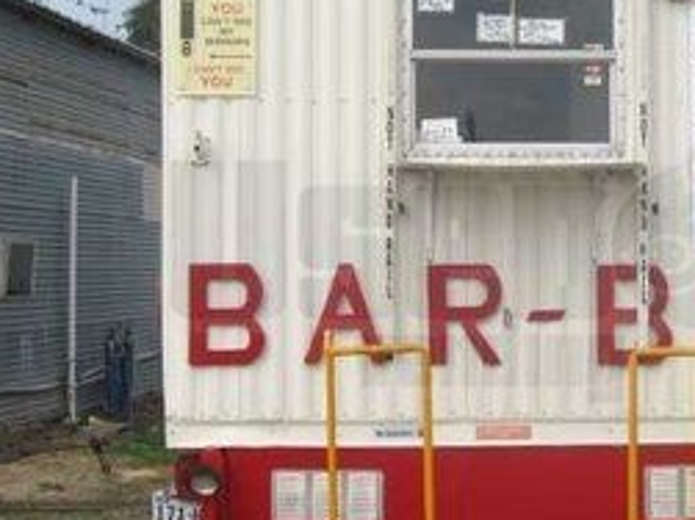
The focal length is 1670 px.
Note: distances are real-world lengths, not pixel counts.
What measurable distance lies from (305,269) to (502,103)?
939mm

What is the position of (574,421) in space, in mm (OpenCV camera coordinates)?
(835, 597, 6096)

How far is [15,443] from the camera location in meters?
14.7

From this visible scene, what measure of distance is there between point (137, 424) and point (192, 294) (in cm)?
1071

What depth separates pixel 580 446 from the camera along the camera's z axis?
6.10 meters

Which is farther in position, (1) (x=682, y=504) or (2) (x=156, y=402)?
(2) (x=156, y=402)

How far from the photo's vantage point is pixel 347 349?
5675 millimetres

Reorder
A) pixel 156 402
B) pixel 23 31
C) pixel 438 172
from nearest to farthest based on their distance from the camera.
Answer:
pixel 438 172 < pixel 23 31 < pixel 156 402

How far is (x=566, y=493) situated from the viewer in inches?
241

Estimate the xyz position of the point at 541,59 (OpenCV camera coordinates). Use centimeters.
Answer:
(70, -72, 598)

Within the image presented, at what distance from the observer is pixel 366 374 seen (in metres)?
6.11

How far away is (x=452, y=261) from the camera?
611 cm

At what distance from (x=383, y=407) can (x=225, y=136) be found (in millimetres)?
1142

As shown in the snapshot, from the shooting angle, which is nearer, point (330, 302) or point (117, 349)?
point (330, 302)

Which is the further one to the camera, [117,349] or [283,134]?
[117,349]

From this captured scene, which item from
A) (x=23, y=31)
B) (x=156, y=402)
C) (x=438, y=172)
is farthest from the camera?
(x=156, y=402)

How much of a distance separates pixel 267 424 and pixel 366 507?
19.0 inches

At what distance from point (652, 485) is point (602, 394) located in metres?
0.40

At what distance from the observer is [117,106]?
18.1 m

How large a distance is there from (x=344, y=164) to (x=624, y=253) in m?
1.07

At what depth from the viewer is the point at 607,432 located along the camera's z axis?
6.08 meters

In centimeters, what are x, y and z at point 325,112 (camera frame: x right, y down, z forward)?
(-8, -54, 612)

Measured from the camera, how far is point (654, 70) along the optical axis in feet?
19.7
